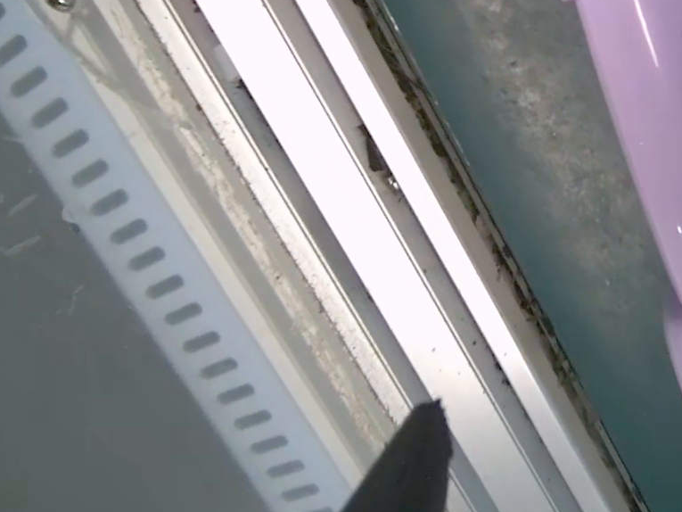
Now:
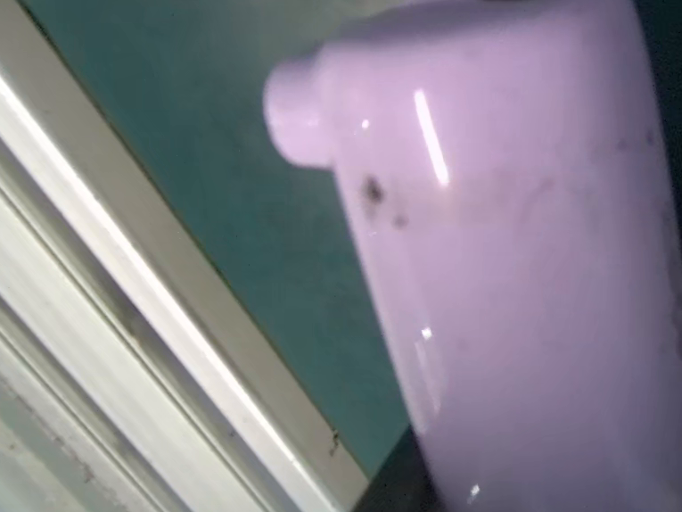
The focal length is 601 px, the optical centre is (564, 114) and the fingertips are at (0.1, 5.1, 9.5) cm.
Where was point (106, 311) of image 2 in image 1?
[355, 152]
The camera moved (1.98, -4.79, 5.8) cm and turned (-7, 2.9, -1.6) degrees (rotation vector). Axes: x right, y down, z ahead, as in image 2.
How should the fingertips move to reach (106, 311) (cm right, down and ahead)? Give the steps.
Match in image 1: (355, 152)
Lens distortion: small
With the camera's turn undone = (355, 152) rotated by (7, -2.9, 1.6) degrees = (320, 72)
Shift in y = 72 − 311 = -239 px
Pixels from centre = 72 − 114 = -42 px
Depth = (focal length × move down − pixels from centre × move ahead) / shift = (601 × (-4.79) − (-42) × 5.8) / (-239) = (-2878.79 − (-243.6)) / (-239) = -2635.19 / (-239) = 11.0 cm
Right of the camera ≈ -8.4 cm
Down from the camera ≈ 3.4 cm
From the fingertips = (right, down, depth) − fingertips = (-8.4, 3.4, 11.0) − (0.1, 5.1, 9.5) = (-8.5, -1.7, 1.5) cm
Between the fingers? no
